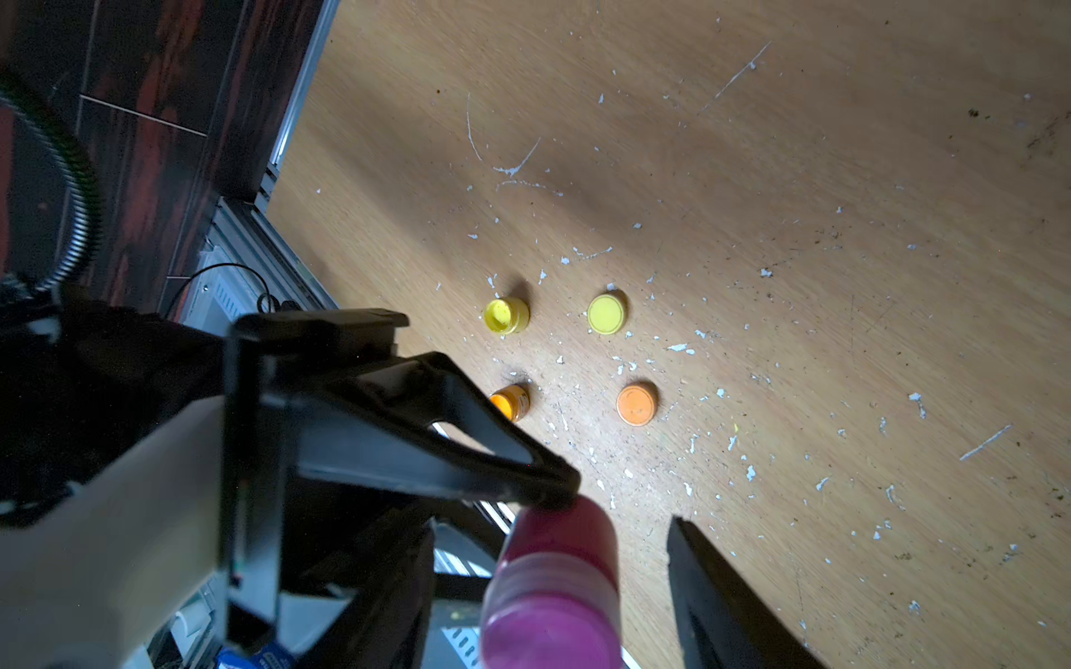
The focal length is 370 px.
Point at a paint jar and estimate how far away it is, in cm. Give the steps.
Location: (552, 600)
Edges: (491, 582), (618, 582)
Size in pixels = 618 - 491 = 127 px
Real size ≈ 3.1 cm
Distance = focal length * real size / size in pixels = 370 * 3.1 / 127 = 9.0 cm
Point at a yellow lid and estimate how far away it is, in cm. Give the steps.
Location: (608, 308)
Edges: (606, 294), (606, 334)
Size in pixels = 334 - 294 = 40 px
Real size ≈ 3.2 cm
Distance = focal length * real size / size in pixels = 370 * 3.2 / 40 = 29.6 cm
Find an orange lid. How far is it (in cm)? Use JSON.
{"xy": [637, 405], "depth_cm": 31.4}
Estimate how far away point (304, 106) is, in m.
0.481
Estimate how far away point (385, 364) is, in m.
0.129
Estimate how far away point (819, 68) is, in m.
0.254
